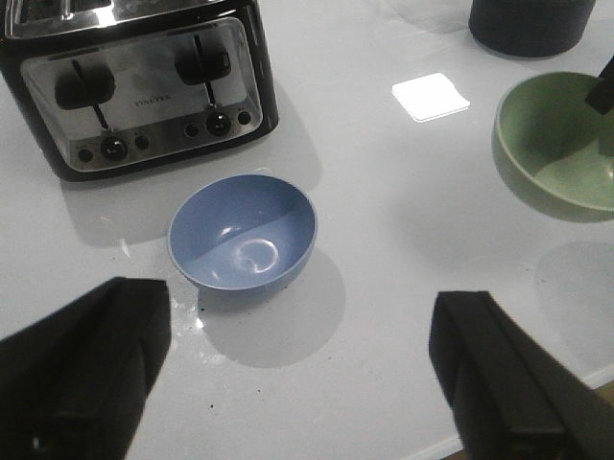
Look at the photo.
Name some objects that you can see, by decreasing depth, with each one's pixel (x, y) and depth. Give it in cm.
1. black cylindrical container: [518, 28]; 64.6 cm
2. white square paper: [431, 97]; 62.2 cm
3. blue bowl: [240, 233]; 47.7 cm
4. black toaster: [104, 88]; 45.9 cm

